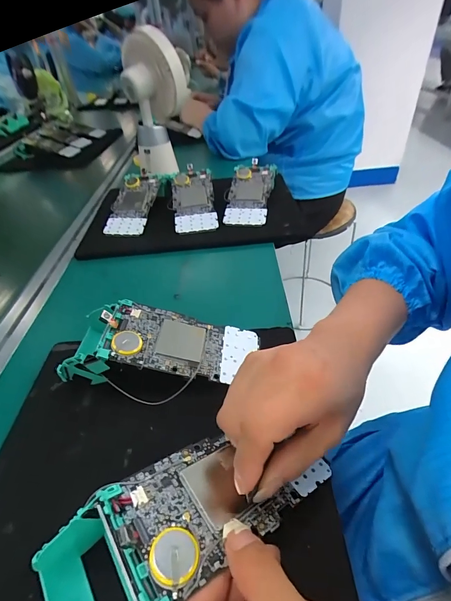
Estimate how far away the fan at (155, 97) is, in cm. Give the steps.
Opposite edges: (154, 27), (154, 175)
Real size: about 28.3 cm
Size in the image = 175 - 27 = 148 px
Focal length: about 320 px
Depth = focal length * real size / size in the image = 320 * 28.3 / 148 = 61.2 cm
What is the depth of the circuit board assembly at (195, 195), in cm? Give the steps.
Opposite edges: (189, 164), (197, 233)
Real size: about 11.0 cm
Size in the image = sqrt((197 - 189)^2 + (233 - 164)^2) = 69 px
Depth = focal length * real size / size in the image = 320 * 11.0 / 69 = 51.0 cm
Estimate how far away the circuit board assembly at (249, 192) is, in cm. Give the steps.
Opposite edges: (256, 158), (242, 226)
Real size: about 11.1 cm
Size in the image = sqrt((256 - 242)^2 + (226 - 158)^2) = 69 px
Depth = focal length * real size / size in the image = 320 * 11.1 / 69 = 51.5 cm
